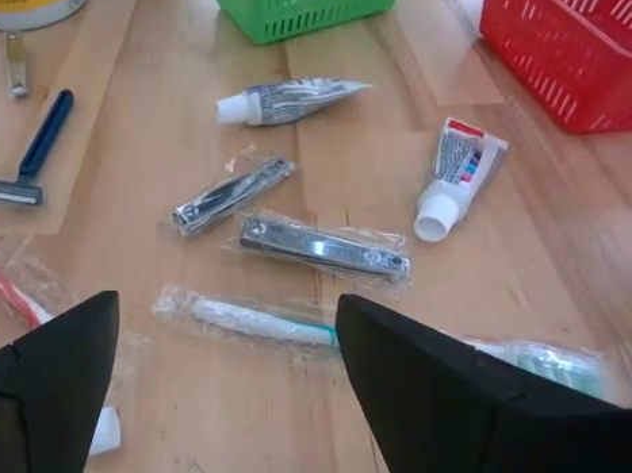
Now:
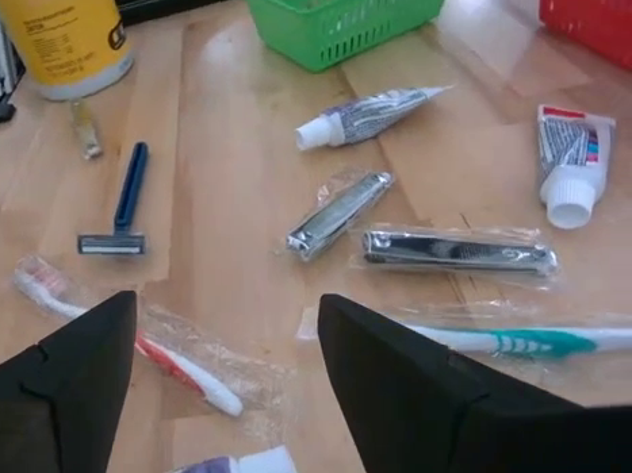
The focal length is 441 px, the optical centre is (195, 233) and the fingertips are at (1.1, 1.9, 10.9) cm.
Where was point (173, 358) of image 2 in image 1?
[37, 314]
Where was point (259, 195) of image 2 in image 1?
[167, 163]
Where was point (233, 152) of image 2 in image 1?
[156, 114]
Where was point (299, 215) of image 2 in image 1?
[199, 189]
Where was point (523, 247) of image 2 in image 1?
[383, 253]
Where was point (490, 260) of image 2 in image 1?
[352, 260]
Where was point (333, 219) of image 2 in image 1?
[225, 199]
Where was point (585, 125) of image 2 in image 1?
[477, 144]
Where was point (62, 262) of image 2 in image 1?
out of view
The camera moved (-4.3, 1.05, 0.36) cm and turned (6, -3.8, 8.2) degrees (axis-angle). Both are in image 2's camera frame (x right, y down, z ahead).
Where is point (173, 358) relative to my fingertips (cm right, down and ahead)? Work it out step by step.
Match in image 1: (37, 314)
Lens distortion: small
Without the rotation = (37, 314) rotated by (-6, 3.8, -8.2) degrees = (82, 381)
Shift in x = 82 - 173 = -91 px
Pixels from centre = 82 - 195 = -113 px
Depth = (focal length * move right - pixels from centre * move ahead) / shift = (441 * (-4.3) - (-113) * 0.36) / (-91) = (-1896.3 - (-40.68)) / (-91) = -1855.62 / (-91) = 20.4 cm
Right of the camera = (x - centre x) * depth / focal length = (173 - 195) * 20.4 / 441 = -1.0 cm
Down from the camera = (y - centre y) * depth / focal length = (358 - 233) * 20.4 / 441 = 5.8 cm
From the fingertips = (right, down, depth) - fingertips = (-1.0, 5.8, 20.4) - (1.1, 1.9, 10.9) = (-2.1, 3.9, 9.5) cm
Between the fingers? no
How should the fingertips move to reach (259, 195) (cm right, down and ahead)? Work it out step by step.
Match in image 1: (167, 163)
Lens distortion: small
Without the rotation = (167, 163) rotated by (-6, 3.8, -8.2) degrees = (190, 212)
Shift in x = 190 - 259 = -69 px
Pixels from centre = 190 - 195 = -5 px
Depth = (focal length * move right - pixels from centre * move ahead) / shift = (441 * (-4.3) - (-5) * 0.36) / (-69) = (-1896.3 - (-1.8)) / (-69) = -1894.5 / (-69) = 27.5 cm
Right of the camera = (x - centre x) * depth / focal length = (259 - 195) * 27.5 / 441 = 4.0 cm
Down from the camera = (y - centre y) * depth / focal length = (195 - 233) * 27.5 / 441 = -2.4 cm
From the fingertips = (right, down, depth) - fingertips = (4.0, -2.4, 27.5) - (1.1, 1.9, 10.9) = (2.9, -4.3, 16.6) cm
Between the fingers? no
